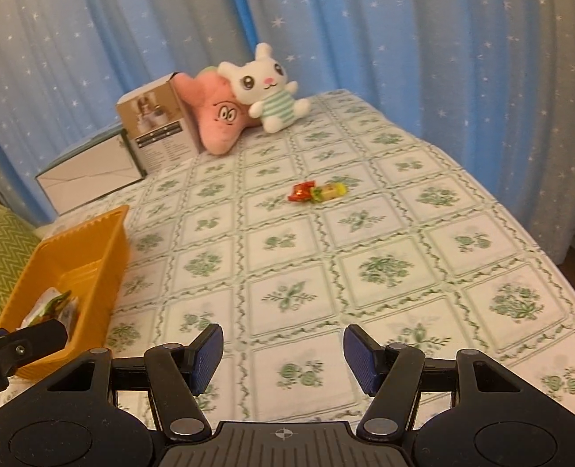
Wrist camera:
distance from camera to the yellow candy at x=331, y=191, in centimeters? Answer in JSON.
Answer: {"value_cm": 43.4}
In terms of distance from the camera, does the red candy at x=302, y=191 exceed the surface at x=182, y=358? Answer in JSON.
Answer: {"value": true}
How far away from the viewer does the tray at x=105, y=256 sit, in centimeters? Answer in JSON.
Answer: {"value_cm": 36.8}
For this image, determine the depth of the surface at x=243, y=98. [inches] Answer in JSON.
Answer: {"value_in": 24.7}
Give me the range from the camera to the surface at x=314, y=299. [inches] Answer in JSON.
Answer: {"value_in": 12.5}
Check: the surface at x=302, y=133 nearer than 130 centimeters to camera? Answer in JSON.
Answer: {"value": true}
